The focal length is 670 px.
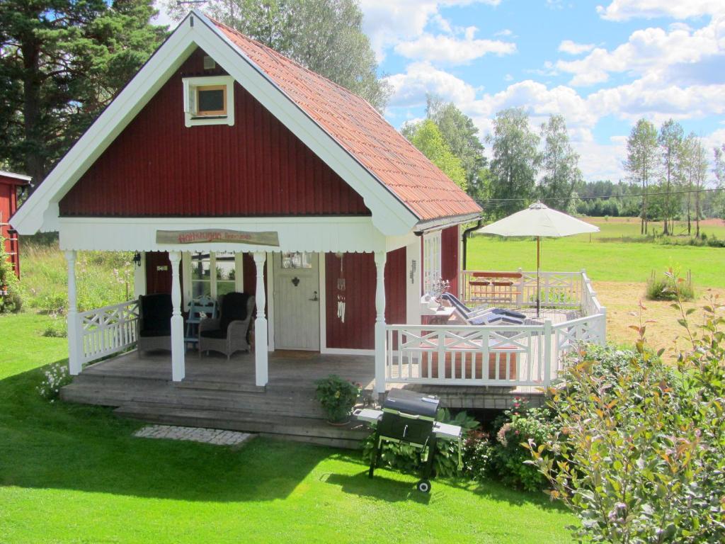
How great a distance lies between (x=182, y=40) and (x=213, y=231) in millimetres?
2735

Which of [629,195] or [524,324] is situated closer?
[524,324]

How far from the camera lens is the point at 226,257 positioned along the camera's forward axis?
40.7 ft

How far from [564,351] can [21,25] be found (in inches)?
1133

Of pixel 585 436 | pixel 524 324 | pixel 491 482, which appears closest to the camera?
pixel 585 436

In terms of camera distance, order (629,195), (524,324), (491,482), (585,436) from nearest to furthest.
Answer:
(585,436), (491,482), (524,324), (629,195)

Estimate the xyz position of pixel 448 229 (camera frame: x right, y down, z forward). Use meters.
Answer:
(2.05, -1.02, 16.02)

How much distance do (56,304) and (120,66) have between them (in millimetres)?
14884

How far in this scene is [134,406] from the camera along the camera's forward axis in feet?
33.6

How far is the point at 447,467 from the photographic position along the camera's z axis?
27.5 ft

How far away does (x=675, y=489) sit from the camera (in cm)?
297

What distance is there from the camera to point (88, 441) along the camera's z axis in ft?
29.6

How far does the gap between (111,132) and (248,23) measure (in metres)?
29.2

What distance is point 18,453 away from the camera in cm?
836

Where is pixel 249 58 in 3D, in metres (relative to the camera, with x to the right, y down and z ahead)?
(-1.60, -3.03, 9.53)

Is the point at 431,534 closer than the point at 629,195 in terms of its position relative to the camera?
Yes

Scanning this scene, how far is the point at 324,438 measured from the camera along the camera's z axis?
362 inches

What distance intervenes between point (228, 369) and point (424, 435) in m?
4.20

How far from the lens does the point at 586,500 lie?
151 inches

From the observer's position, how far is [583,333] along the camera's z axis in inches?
400

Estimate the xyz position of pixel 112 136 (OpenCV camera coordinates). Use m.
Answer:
(-3.80, -2.06, 10.24)

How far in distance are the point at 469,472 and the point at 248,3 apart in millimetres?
33645
